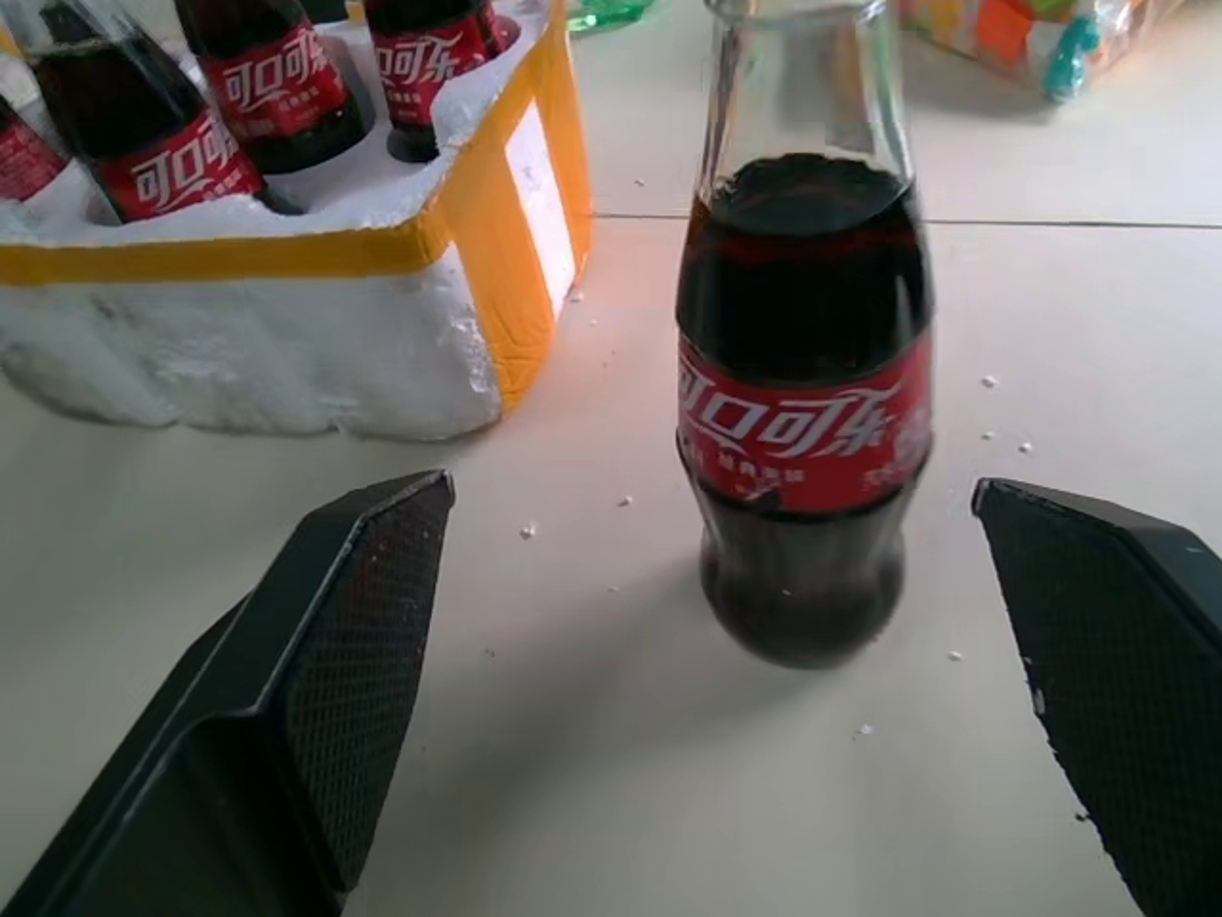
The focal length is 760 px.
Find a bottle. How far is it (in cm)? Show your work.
Location: (804, 310)
Endpoints: (680, 333), (930, 333)
Span in the image = 930 - 680 = 250 px
Real span: about 4.6 cm
Distance = focal length * real span / span in the image = 760 * 4.6 / 250 = 14.0 cm
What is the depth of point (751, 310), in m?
0.13
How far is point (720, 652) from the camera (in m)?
0.22
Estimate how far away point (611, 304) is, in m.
0.33
